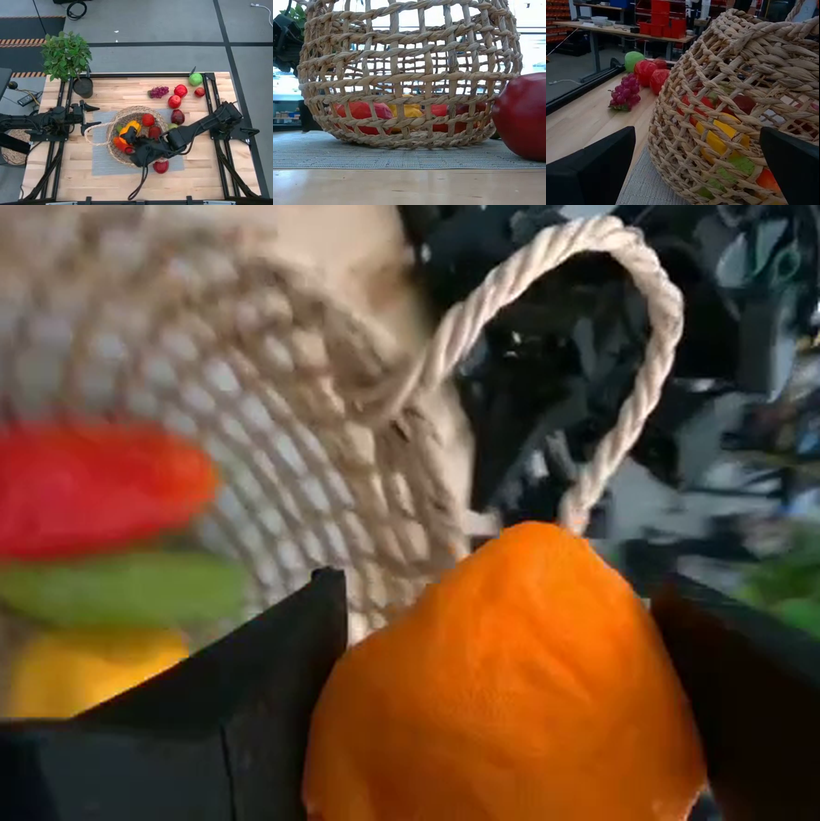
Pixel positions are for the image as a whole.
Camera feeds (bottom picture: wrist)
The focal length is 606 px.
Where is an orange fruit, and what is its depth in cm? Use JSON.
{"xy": [499, 682], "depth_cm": 7.8}
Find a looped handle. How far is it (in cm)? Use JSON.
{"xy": [558, 340], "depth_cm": 30.3}
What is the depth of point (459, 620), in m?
0.082
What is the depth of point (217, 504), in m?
0.330
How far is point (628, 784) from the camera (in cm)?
7.6
